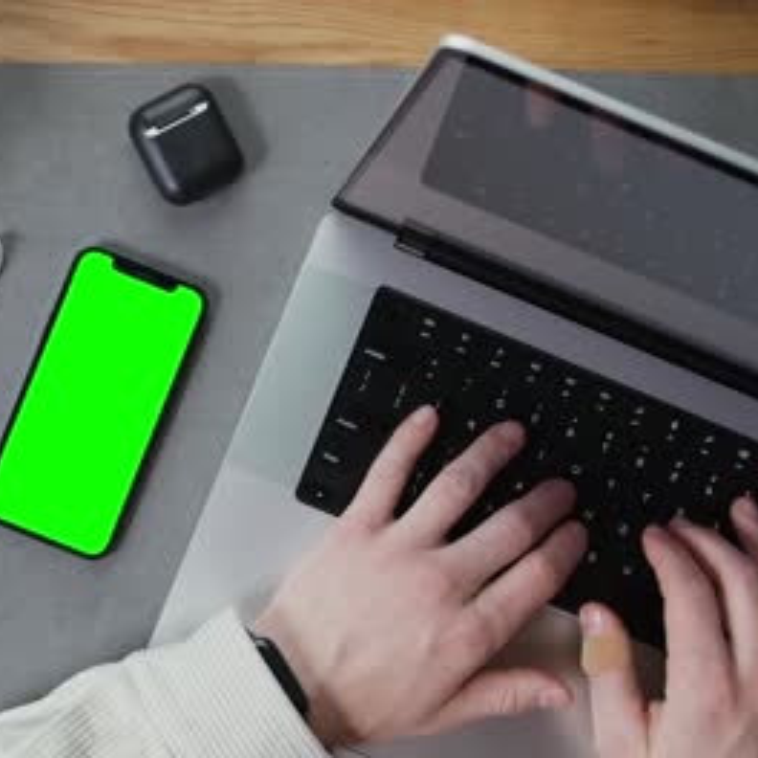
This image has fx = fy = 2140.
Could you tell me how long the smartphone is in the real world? My estimate is 5.5 inches.
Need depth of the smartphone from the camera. Roughly 40.5 inches.
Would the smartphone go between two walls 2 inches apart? No
